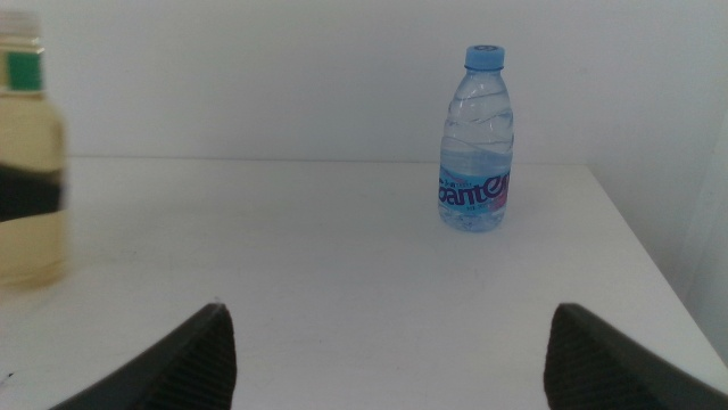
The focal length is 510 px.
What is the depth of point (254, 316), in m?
0.39
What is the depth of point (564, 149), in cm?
61.7
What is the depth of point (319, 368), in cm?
33.9
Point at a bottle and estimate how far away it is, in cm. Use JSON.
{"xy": [476, 147], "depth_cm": 44.5}
